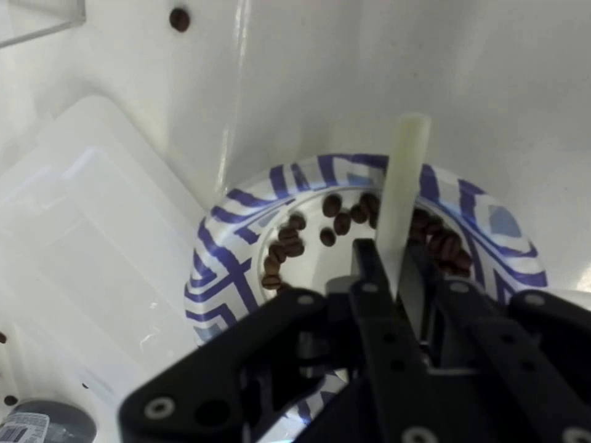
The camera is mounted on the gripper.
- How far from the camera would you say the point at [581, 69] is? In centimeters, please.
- Its depth is about 16 cm.
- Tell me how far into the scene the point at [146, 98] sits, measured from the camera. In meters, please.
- The camera is 0.20 m from the point at [146, 98].
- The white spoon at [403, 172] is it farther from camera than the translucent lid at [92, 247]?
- No.
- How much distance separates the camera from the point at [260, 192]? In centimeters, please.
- That's 17 cm.
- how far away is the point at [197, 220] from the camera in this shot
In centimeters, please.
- Its depth is about 23 cm.
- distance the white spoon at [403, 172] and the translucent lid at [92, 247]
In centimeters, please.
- approx 19 cm
